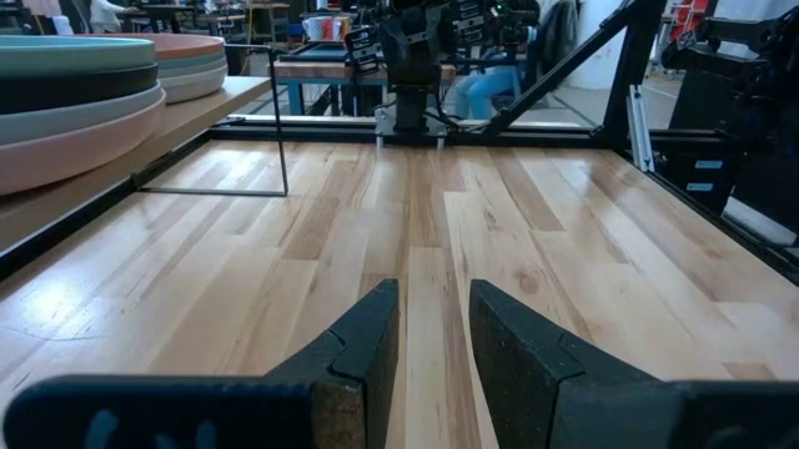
Vertically, in the gripper's view, how far is the pink plate seen at (40, 161) from the jaws' center line? Give it in cm.
Answer:
2.5 up
How should I move, left or right, to get my gripper in line with the white plate seen at (31, 125)?
Answer:
left
is the pink plate seen at (40, 161) left of the jaws
Answer:
Yes.
How much approach distance remains between the fingertips and the white plate seen at (31, 125)? Give it in cm. Leave out the unit.
Answer:
6.2
Forward distance along the gripper's pointing direction, fingertips to the pink plate seen at (40, 161)? Give it in cm. Leave out the unit.
Answer:
6.6
For alignment with the white plate seen at (31, 125), how much vertical motion in the tool frame does the gripper need? Give it in cm.
Answer:
4.0 up
